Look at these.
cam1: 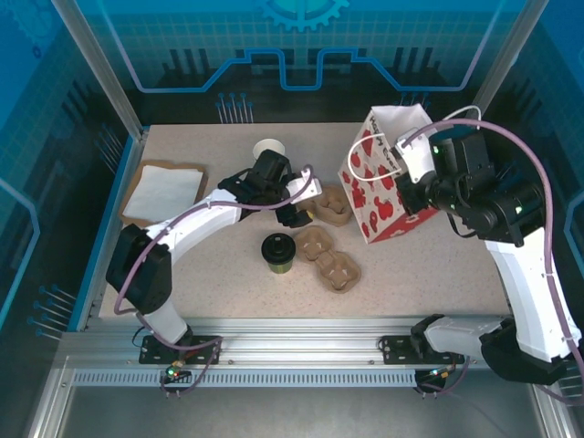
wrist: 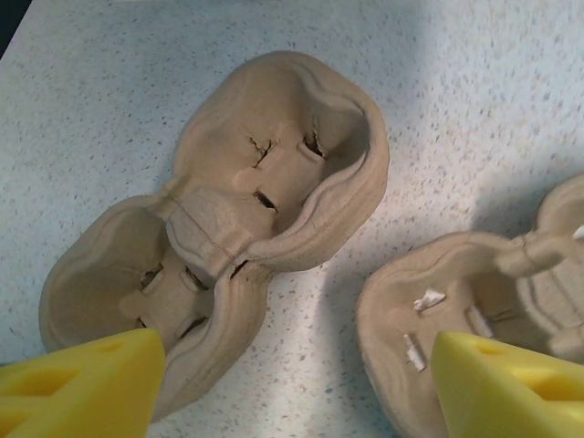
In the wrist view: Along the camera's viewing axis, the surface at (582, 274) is 18.1 centimetres out.
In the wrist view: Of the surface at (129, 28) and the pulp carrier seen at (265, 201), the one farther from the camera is the surface at (129, 28).
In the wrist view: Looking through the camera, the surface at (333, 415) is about 22.7 centimetres away.
